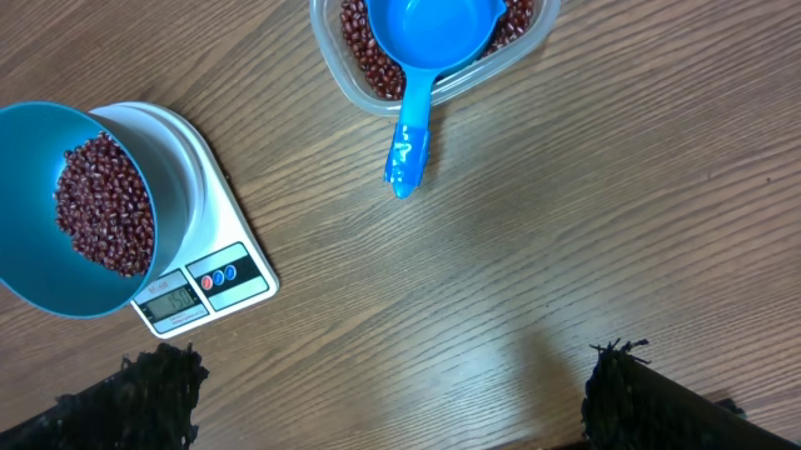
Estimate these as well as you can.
Q: To line the hand up with the small blue plastic scoop, how far left or right, and how far up or down? Answer in a sentence.
A: Translate 2.4 centimetres right and 7.5 centimetres up.
Q: How far left or right should I steer the arm to line up with the bowl @ [68, 285]? Tell me briefly.
A: Roughly 28.4 centimetres left.
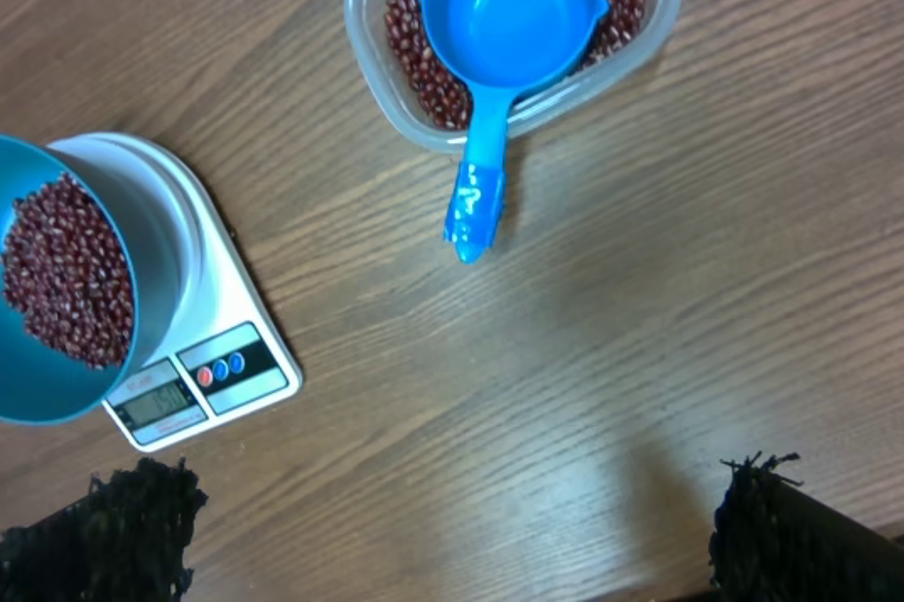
Q: To line the hand up with the blue scoop @ [508, 39], how far left or right, and how far up or down? Answer in a sentence.
A: Translate 2.5 centimetres right and 7.5 centimetres up.
Q: How far left or right should I steer the arm to line up with the bowl @ [14, 380]? Tell me briefly.
A: Roughly 28.6 centimetres left.
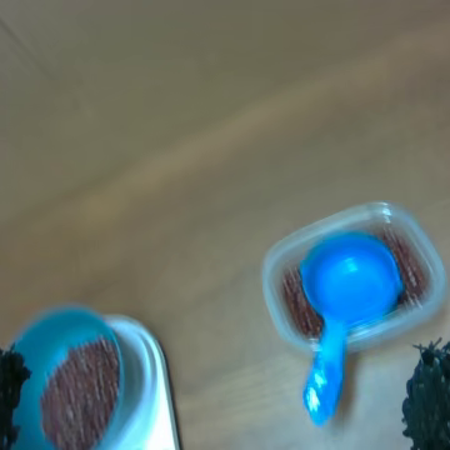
Q: How far left or right should I steer the arm to line up with the small blue plastic scoop? Tell me briefly.
A: Roughly 13.0 centimetres right.
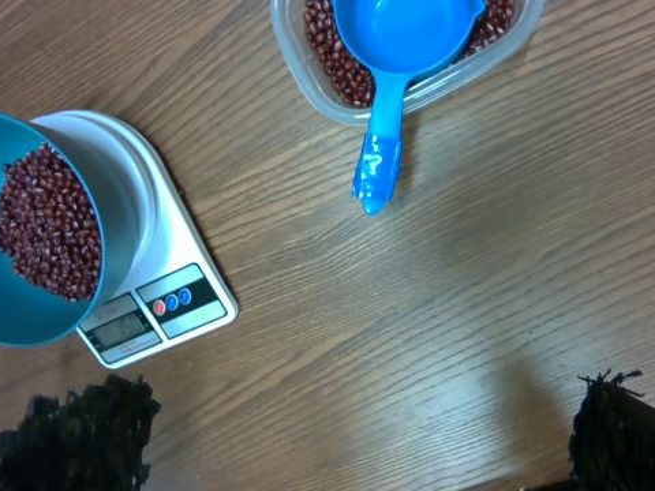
Q: How far left or right should I steer the arm to line up with the small blue plastic scoop? Tell me briefly.
A: Roughly 2.3 centimetres right.
